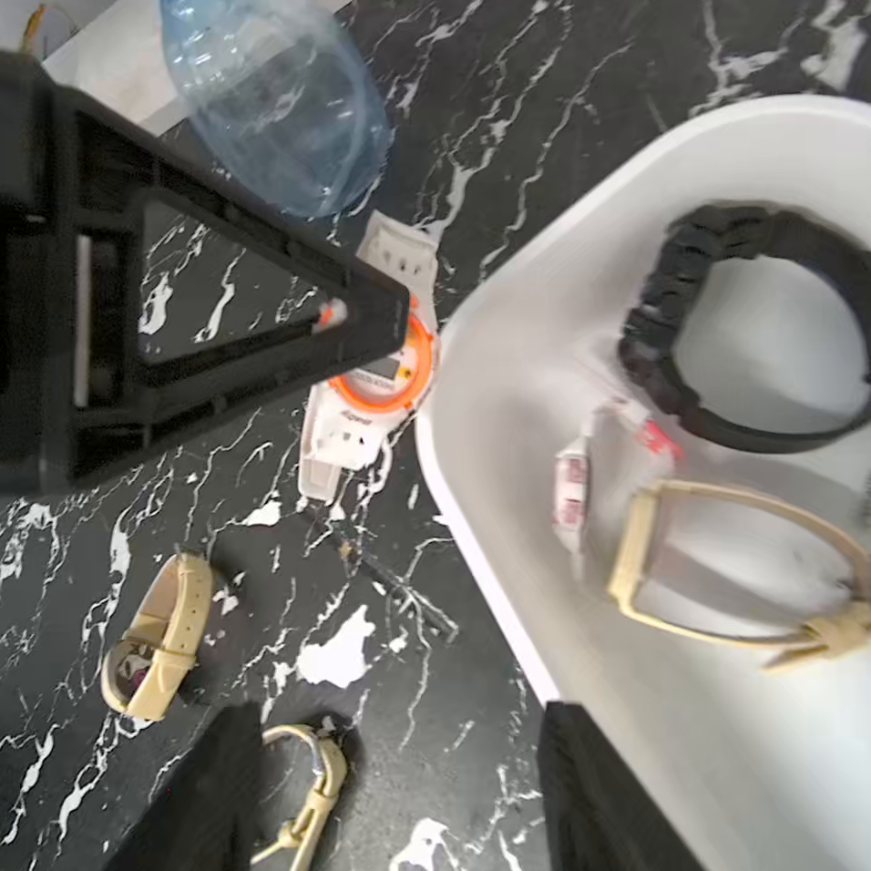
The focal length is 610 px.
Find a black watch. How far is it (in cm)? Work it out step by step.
Location: (722, 232)
Edge pixels: (719, 443), (824, 225)
Size in pixels = √((824 − 719)² + (443 − 225)²) = 242 px
Real size ≈ 7.7 cm
Distance from the camera = focal length × real size / size in pixels = 610 × 7.7 / 242 = 19.4 cm
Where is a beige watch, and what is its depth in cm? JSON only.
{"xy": [151, 658], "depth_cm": 28.7}
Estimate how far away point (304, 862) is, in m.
0.24
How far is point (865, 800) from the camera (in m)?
0.18
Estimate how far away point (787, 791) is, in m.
0.19
